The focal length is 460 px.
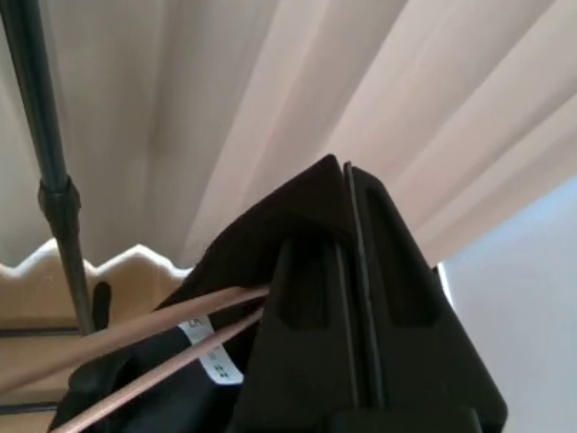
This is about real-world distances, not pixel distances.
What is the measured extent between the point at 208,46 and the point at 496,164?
64.4 centimetres

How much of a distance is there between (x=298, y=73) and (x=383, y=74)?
0.126 meters

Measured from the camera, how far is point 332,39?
24.14 inches

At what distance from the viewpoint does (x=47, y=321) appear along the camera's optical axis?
1.149 metres

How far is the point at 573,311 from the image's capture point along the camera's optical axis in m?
1.024

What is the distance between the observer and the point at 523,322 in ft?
3.801

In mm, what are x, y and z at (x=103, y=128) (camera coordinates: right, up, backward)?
(-294, 139, -737)

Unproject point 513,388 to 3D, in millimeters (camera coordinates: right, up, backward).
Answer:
(585, -447, -1181)

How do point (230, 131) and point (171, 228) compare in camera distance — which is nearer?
point (230, 131)

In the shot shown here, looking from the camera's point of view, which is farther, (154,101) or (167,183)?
(167,183)

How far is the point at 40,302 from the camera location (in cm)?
116.4

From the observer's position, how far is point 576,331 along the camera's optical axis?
1.015m

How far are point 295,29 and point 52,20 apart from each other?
11.19 inches

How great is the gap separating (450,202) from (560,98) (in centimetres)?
37.0

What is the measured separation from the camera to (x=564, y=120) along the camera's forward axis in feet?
2.690

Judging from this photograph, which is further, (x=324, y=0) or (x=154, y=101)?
(x=154, y=101)

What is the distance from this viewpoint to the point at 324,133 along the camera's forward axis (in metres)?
0.772

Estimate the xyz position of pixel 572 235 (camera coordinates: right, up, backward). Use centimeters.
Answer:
(65.2, -4.5, -103.2)

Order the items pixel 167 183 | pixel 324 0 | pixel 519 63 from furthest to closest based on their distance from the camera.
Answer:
1. pixel 167 183
2. pixel 519 63
3. pixel 324 0

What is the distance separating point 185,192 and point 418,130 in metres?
0.465

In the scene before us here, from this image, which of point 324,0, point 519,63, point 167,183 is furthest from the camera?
point 167,183

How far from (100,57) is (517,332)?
113.4 cm

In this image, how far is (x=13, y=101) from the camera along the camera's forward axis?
69.6 centimetres
